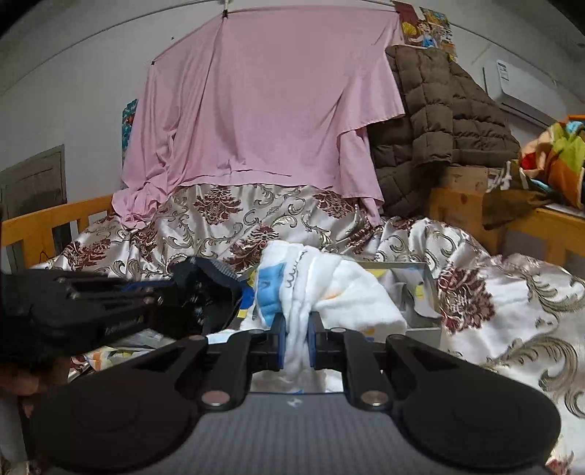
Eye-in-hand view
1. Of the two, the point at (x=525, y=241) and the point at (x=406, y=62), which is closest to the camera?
The point at (x=525, y=241)
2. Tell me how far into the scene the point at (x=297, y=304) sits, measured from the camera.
~5.3 inches
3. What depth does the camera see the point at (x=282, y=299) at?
~5.4 inches
